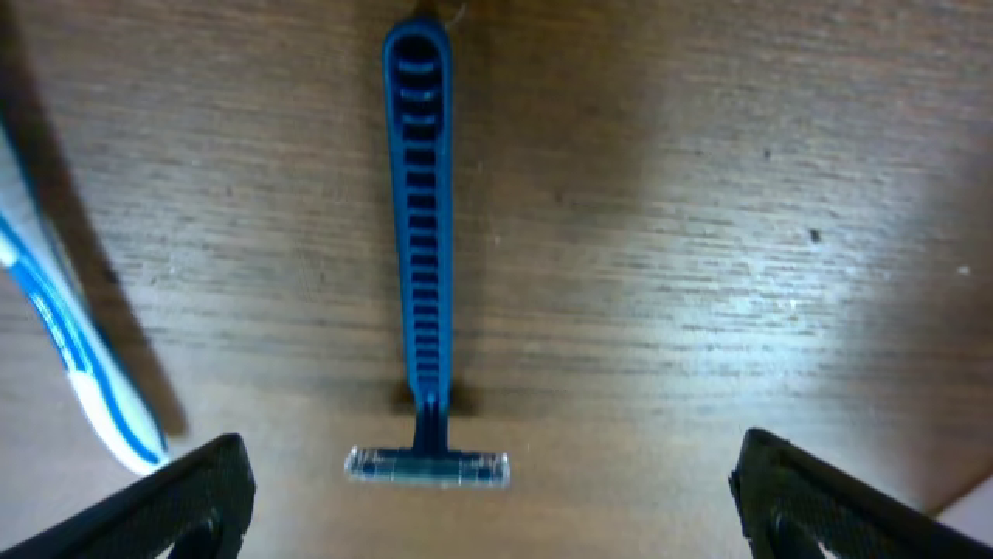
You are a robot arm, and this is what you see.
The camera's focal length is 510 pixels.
| TCP delta to the razor located at (422, 266) (inches) | 0.6 to the left, 1.2 up, 0.9 forward |
| TCP delta to the white-and-blue stick located at (70, 350) (inches) | 3.9 to the left, 0.3 up, 1.0 forward |
